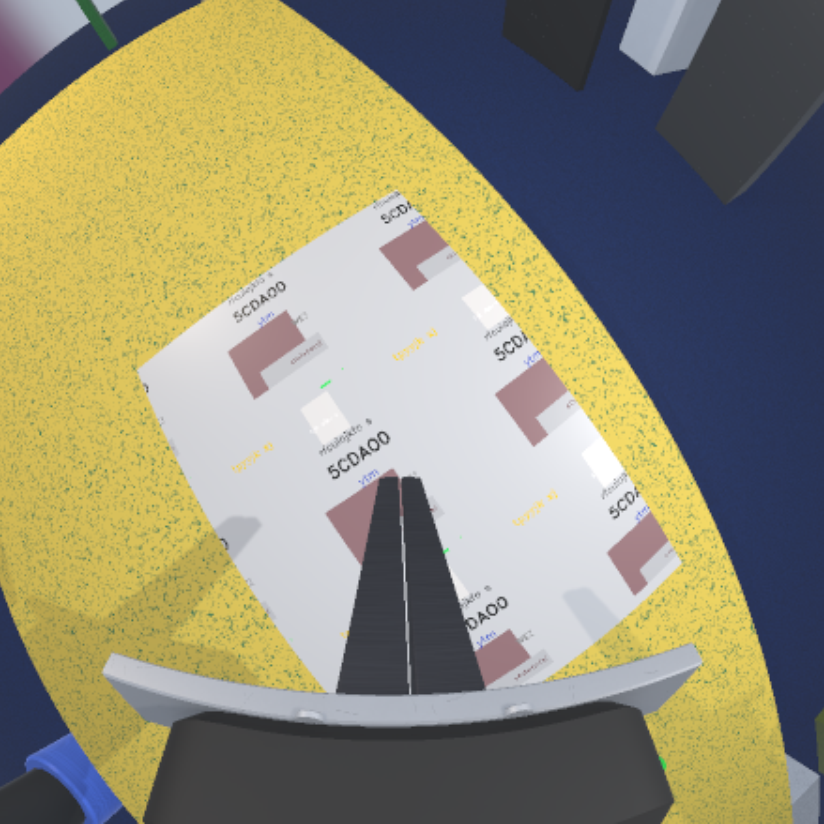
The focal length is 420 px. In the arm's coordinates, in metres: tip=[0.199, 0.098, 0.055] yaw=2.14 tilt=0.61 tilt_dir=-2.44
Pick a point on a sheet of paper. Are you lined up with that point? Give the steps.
Sheet of paper: pixel (402, 396)
Going straight down, the gripper lands at: (407, 478)
Offset right in the image ≈ -0.003 m
Offset up in the image ≈ 0.043 m
Image right, in the arm's axes = (cos(yaw), sin(yaw)) = (cos(2.14), sin(2.14)) = (-0.539, 0.842)
Image up, in the arm's axes = (-sin(yaw), cos(yaw)) = (-0.842, -0.539)
Move = offset right * image right + offset up * image up = -0.003 * (-0.539, 0.842) + 0.043 * (-0.842, -0.539) = (-0.035, -0.026) m
Goal = tip + move = (0.199, 0.098) + (-0.035, -0.026) = (0.164, 0.072) m
Length of the move = sqrt((-0.035)^2 + (-0.026)^2) = 0.044 m
Lined up (within 0.02 m)? 0.044 >= 0.02, so no
